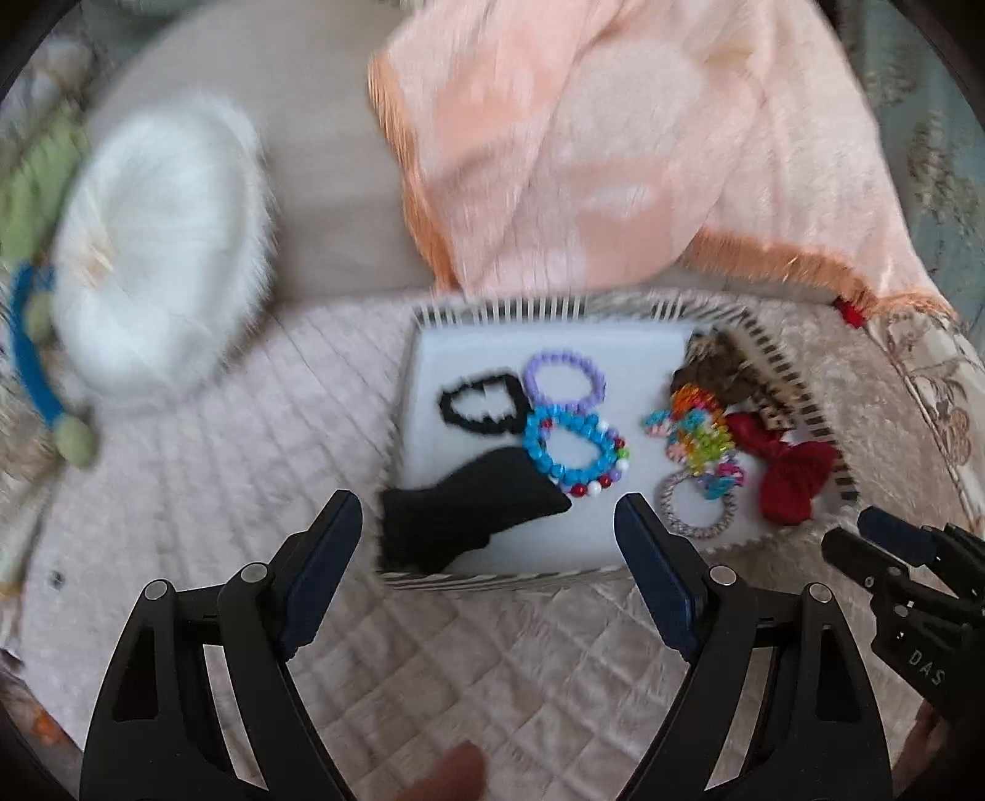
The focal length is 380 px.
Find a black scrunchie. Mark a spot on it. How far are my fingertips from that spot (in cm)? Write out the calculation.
Where the fingertips would meet: pixel (486, 503), depth ≈ 13.1 cm
Black scrunchie: pixel (511, 424), depth ≈ 26.3 cm
Ahead = object depth − fingertip depth = 26.3 − 13.1 = 13.2 cm
Right of the fingertips ≈ 1.7 cm
Down from the fingertips ≈ -2.1 cm
Straight-line distance = √(ahead² + right² + down²) = √(13.2² + 1.7² + (-2.1)²) = 13.5 cm
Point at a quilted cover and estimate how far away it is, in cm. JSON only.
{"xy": [562, 685], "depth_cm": 15.6}
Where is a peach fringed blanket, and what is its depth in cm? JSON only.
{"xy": [569, 143], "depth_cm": 30.7}
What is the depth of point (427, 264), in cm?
41.0
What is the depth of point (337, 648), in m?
0.17
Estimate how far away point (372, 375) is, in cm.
32.5
